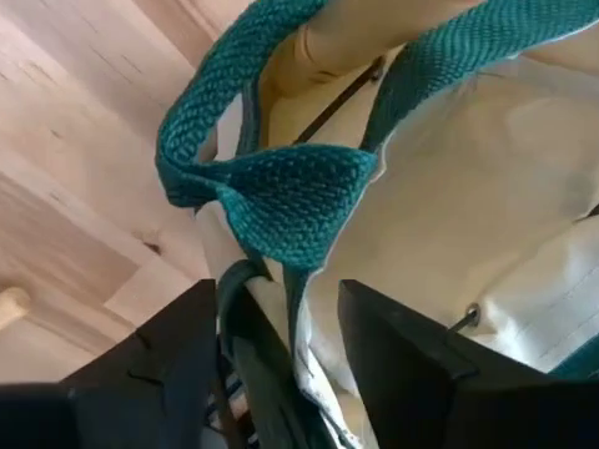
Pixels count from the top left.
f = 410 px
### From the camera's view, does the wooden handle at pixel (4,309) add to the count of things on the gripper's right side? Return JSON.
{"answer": "no"}

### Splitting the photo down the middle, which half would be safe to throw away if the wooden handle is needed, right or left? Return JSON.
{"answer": "right"}

